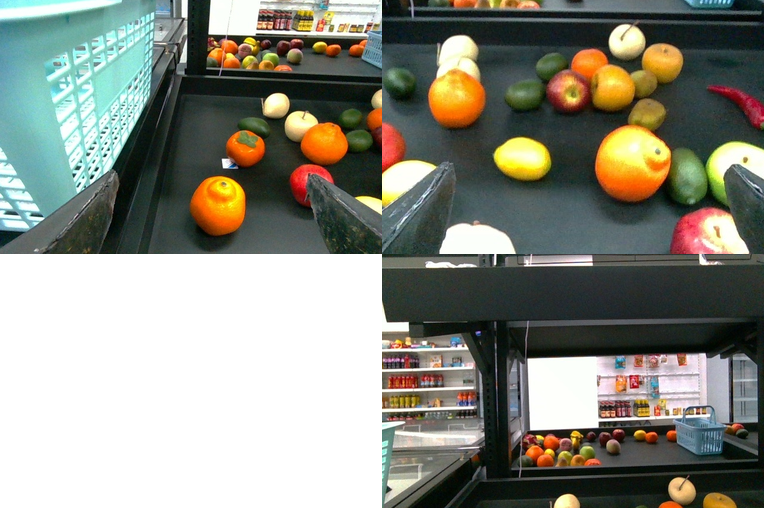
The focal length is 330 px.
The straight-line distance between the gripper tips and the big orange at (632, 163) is 328 millimeters.
